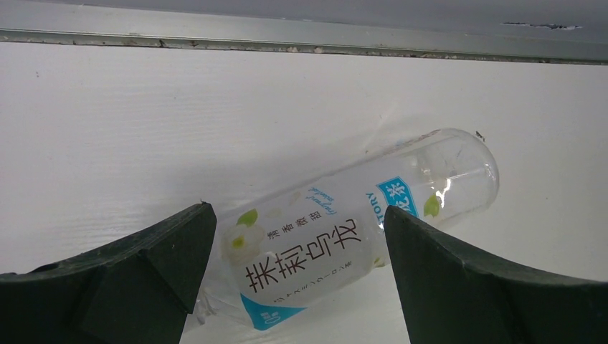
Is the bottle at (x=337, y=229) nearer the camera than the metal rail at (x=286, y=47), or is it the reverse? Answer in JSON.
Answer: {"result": "bottle"}
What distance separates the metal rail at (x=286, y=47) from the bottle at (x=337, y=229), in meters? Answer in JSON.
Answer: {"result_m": 0.15}
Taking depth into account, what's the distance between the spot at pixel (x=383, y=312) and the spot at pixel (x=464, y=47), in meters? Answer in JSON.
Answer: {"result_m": 0.24}
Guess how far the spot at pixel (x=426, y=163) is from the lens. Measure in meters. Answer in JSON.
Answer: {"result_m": 0.18}
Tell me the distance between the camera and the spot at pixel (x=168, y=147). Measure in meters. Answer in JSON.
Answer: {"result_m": 0.20}
